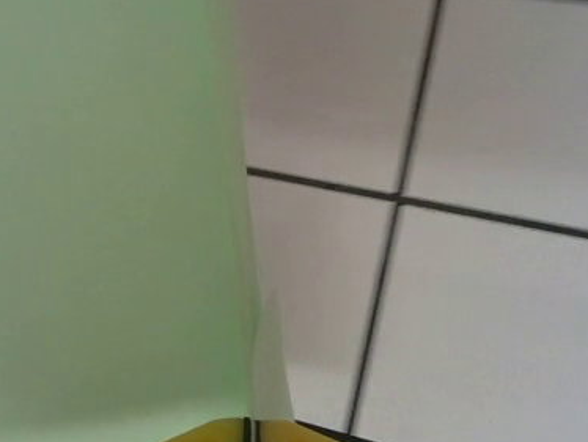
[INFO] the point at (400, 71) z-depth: 27cm
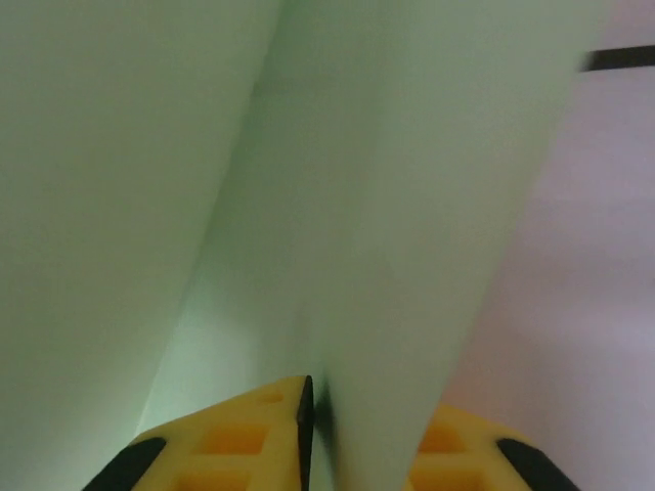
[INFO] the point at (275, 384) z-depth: 9cm
